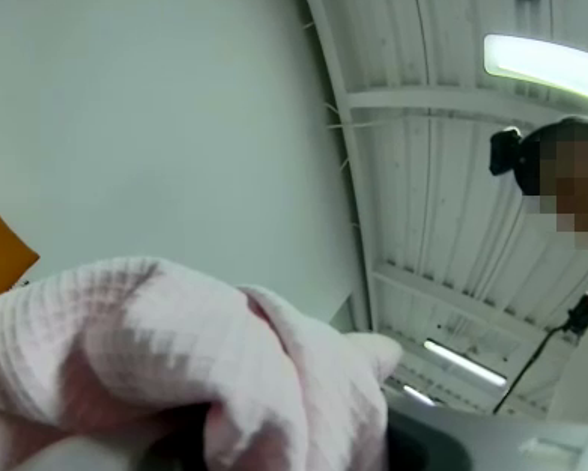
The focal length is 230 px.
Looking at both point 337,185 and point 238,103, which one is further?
point 337,185

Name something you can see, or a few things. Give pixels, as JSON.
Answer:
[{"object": "pink cloth", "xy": [148, 346]}]

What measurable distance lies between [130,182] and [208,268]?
0.673 metres

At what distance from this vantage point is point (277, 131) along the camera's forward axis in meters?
1.521

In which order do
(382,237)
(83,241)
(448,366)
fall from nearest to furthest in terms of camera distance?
1. (83,241)
2. (382,237)
3. (448,366)

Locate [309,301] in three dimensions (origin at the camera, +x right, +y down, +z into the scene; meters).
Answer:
(0.161, 0.688, 2.294)

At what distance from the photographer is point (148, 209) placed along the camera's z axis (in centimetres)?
104.5

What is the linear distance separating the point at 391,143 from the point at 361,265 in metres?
1.656

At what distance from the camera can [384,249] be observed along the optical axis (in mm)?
2696

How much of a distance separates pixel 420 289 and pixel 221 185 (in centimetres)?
235.3

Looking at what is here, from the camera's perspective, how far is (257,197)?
1.535 meters

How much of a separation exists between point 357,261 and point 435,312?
132.5 centimetres

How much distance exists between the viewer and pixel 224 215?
4.544ft

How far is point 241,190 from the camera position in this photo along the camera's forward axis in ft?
4.691

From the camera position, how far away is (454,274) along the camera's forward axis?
2138mm

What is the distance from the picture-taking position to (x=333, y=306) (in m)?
2.714

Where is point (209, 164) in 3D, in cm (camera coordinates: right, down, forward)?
(-46.8, -41.0, 124.5)

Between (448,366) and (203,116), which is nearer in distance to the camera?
(203,116)
